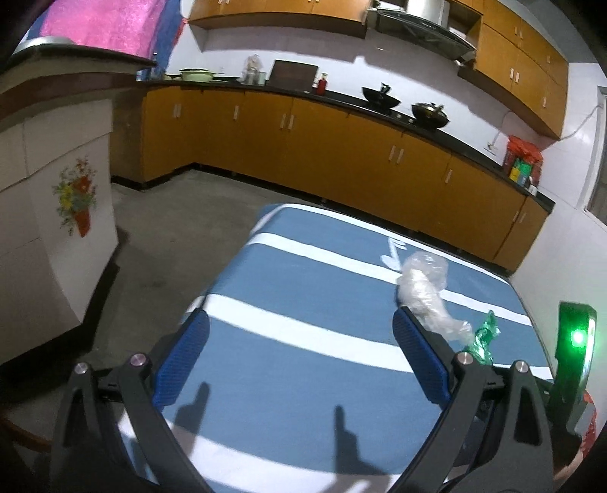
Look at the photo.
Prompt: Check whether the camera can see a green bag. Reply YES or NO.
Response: YES.

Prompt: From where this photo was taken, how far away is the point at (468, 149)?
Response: Roughly 156.7cm.

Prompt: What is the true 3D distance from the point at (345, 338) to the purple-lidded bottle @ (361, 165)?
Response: Not in view.

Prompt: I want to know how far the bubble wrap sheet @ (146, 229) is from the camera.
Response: Bubble wrap sheet not found.

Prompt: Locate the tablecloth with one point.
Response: (304, 288)

